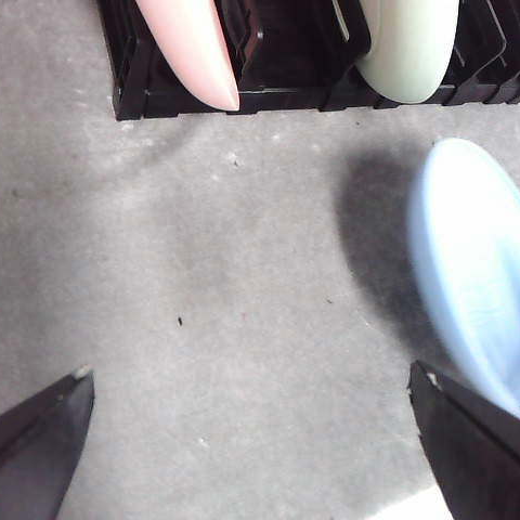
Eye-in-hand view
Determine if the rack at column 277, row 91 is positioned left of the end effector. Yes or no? no
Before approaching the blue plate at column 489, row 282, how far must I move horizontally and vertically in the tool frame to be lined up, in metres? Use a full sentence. The sideways and vertical offset from the gripper's axis to the blue plate at column 489, row 282 is 0.187 metres to the right and 0.083 metres down.
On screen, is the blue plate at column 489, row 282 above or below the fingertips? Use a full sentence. The blue plate at column 489, row 282 appears above the fingertips in the 2D image.
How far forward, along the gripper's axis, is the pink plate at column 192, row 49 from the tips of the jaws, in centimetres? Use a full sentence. Measured along the approach axis, the fingertips are short of the pink plate at column 192, row 49 by 15.4 centimetres.
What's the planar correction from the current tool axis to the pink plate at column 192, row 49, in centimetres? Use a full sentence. In the gripper's frame, pointing the fingers straight at the pink plate at column 192, row 49 calls for a shift of 3.0 centimetres to the left and 8.3 centimetres up.
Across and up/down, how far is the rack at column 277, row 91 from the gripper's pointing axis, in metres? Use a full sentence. In gripper coordinates, pointing the fingers straight at the rack at column 277, row 91 calls for a shift of 0.017 metres to the right and 0.061 metres up.
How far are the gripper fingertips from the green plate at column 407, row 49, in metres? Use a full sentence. From the fingertips, the distance to the green plate at column 407, row 49 comes to 0.247 metres.
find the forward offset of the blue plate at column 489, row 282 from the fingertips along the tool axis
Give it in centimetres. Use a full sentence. Counting only the direction the gripper points, the blue plate at column 489, row 282 is ahead of the jaw tips by 25.7 centimetres.
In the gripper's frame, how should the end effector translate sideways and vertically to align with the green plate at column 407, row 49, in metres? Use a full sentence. The in-plane displacement from the gripper axis to the green plate at column 407, row 49 amounts to 0.090 metres to the right and 0.086 metres up.
